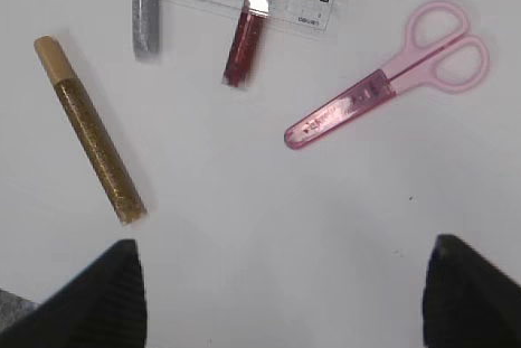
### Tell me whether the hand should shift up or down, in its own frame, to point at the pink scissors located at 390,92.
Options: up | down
down

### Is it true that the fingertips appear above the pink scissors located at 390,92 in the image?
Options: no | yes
no

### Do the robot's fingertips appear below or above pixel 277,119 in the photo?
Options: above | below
below

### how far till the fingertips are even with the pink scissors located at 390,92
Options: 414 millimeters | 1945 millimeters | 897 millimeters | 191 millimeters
191 millimeters

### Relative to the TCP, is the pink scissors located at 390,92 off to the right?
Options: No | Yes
Yes

